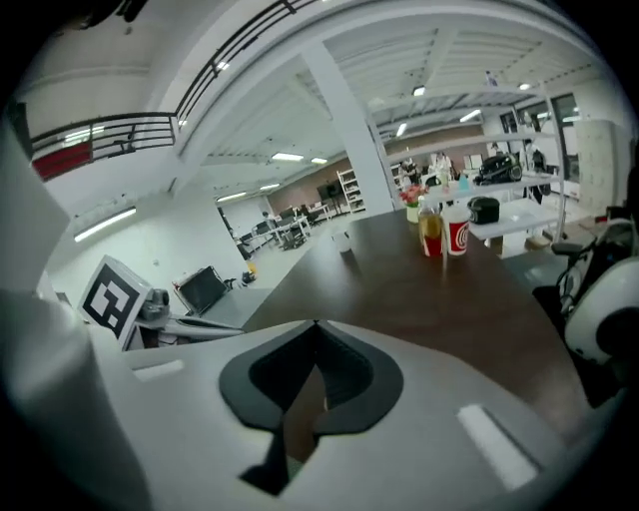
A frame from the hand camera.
Is it the surface at (282,121) or the surface at (293,318) that's farther from the camera?
In this photo, of the surface at (282,121) and the surface at (293,318), the more distant one is the surface at (282,121).

The surface at (418,242) — depth (meters)?
The camera sees the surface at (418,242) at a depth of 0.51 meters.

When you look at this photo, can you tell me which of the two, the surface at (365,175) or the surface at (239,298), is positioned farther away from the camera that took it?
Between the surface at (239,298) and the surface at (365,175), the one that lies farther from the camera is the surface at (239,298).

Okay, the surface at (325,223) versus the surface at (225,253): which one's closer to the camera?
Between the surface at (325,223) and the surface at (225,253), the one more in the foreground is the surface at (225,253).

